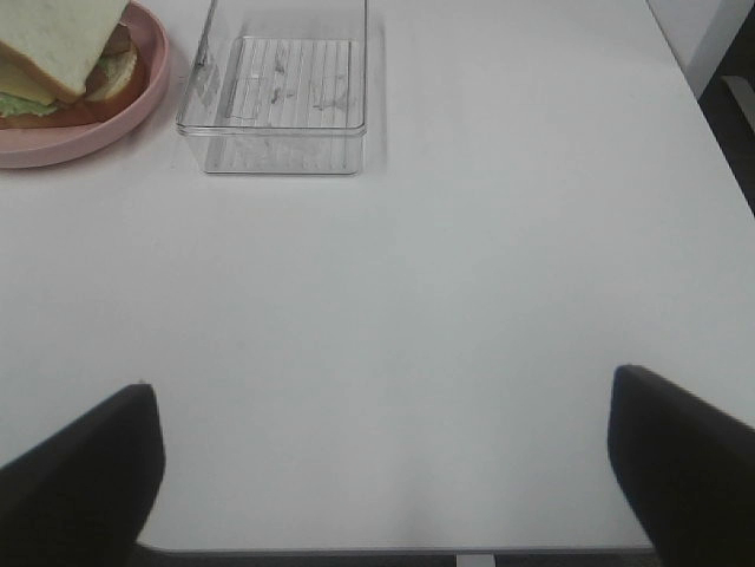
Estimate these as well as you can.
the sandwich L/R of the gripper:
left
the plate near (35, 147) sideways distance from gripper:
left by 237mm
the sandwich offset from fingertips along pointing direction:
375mm
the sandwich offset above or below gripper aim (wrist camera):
up by 51mm
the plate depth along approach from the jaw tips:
330mm
